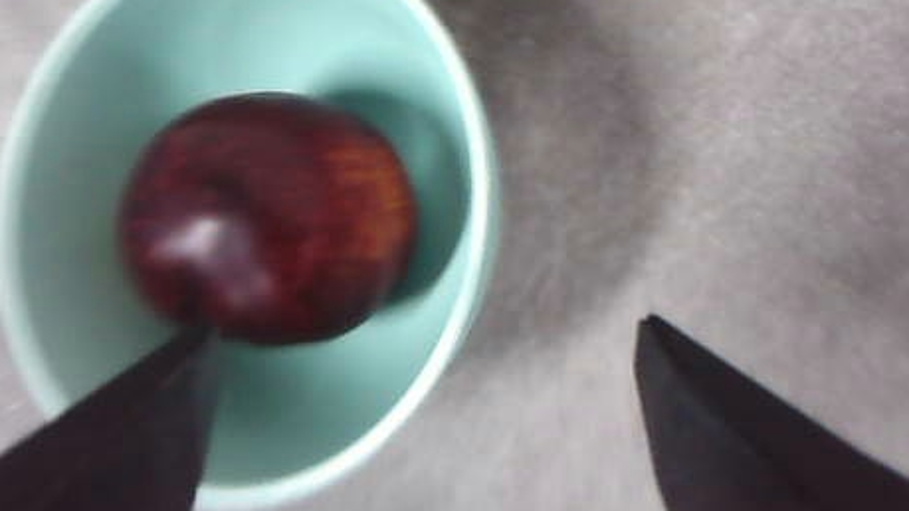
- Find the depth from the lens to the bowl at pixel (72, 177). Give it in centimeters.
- Approx. 20.9 centimeters
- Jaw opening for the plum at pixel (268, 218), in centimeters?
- Approx. 6.4 centimeters
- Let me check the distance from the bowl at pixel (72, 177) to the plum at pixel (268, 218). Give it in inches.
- Approx. 2.2 inches
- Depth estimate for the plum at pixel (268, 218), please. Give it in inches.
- Approx. 7.2 inches
